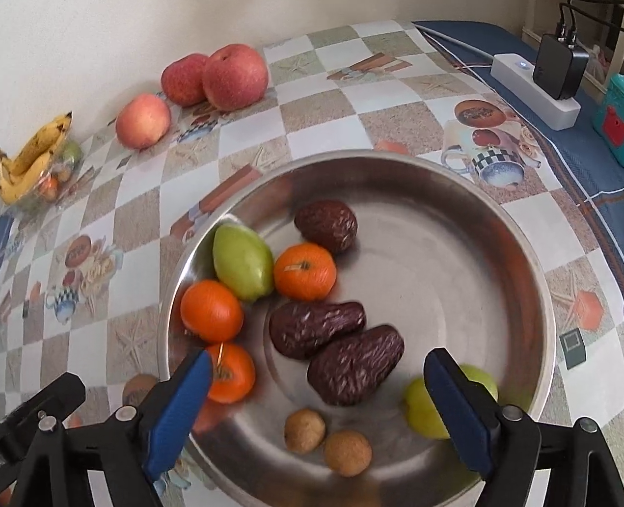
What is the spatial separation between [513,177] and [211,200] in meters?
0.251

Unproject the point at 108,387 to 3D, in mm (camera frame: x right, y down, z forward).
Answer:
(-170, 108, 189)

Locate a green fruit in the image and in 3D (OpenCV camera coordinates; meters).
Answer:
(426, 417), at (0.053, 0.075, 0.117)

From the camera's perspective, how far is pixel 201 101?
0.338 meters

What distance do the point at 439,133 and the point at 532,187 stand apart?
0.090 metres

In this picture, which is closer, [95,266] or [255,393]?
[255,393]

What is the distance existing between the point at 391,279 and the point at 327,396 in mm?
84

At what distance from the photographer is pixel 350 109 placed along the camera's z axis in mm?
253

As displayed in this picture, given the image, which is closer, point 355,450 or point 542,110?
point 355,450

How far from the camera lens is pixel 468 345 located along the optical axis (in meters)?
0.155

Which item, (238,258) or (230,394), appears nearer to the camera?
(230,394)

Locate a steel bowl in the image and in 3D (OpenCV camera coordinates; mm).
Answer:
[490, 248], at (110, -5, 163)

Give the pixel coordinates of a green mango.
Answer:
(242, 262)

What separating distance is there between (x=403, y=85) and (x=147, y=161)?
29.0 cm

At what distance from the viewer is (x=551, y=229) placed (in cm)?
17.3

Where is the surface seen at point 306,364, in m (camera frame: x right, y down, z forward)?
(-0.004, 0.066, 0.172)

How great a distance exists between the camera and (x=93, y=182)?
320 mm

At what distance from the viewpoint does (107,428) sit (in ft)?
0.189

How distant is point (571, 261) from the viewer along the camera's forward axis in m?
0.158

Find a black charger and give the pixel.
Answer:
(544,81)

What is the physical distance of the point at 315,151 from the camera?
237mm
